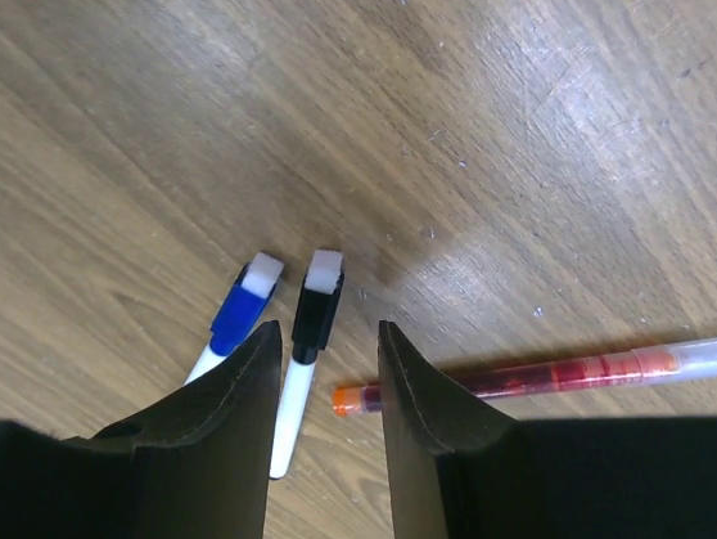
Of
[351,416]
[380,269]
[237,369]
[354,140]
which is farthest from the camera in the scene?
[351,416]

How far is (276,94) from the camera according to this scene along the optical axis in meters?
0.133

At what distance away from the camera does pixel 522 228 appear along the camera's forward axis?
0.147m

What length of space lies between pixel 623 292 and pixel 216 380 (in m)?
0.123

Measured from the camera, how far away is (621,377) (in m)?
0.160

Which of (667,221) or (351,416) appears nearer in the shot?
(667,221)

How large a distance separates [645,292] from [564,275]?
0.025m

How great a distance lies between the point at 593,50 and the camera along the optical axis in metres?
0.120

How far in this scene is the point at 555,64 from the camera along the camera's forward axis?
0.123m

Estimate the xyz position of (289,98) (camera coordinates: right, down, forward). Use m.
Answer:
(-0.018, -0.045, 0.133)

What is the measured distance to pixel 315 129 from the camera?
0.450 ft

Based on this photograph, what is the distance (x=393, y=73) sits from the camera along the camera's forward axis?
128 mm

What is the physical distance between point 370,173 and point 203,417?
8.5 cm

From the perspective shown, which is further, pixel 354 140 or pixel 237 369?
pixel 354 140

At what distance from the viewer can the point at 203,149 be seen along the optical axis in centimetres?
14.4

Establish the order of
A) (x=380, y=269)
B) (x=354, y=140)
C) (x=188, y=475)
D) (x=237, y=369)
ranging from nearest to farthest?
(x=188, y=475) < (x=237, y=369) < (x=354, y=140) < (x=380, y=269)

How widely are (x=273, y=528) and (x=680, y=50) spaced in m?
0.246

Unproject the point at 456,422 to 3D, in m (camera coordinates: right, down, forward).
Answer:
(0.015, 0.023, 0.076)

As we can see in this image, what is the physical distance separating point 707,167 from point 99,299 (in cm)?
19.3

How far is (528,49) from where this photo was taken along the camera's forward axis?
0.399ft

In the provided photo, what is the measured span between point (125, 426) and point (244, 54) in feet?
0.313

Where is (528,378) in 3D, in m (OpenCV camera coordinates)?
(0.056, 0.036, 0.168)

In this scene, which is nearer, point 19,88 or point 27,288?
point 19,88
